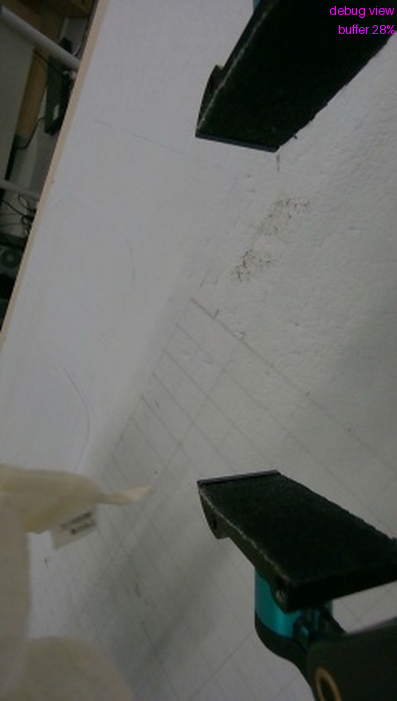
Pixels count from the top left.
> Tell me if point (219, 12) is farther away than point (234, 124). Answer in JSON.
{"answer": true}
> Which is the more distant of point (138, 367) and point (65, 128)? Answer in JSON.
{"answer": "point (65, 128)"}
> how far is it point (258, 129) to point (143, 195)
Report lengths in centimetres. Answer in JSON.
{"answer_cm": 19.7}
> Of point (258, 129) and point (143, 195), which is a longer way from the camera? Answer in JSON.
{"answer": "point (143, 195)"}
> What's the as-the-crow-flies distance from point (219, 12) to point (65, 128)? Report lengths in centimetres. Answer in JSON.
{"answer_cm": 22.1}
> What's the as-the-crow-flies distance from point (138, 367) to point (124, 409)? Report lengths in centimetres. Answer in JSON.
{"answer_cm": 3.3}
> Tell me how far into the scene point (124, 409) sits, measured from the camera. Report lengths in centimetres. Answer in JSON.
{"answer_cm": 26.5}
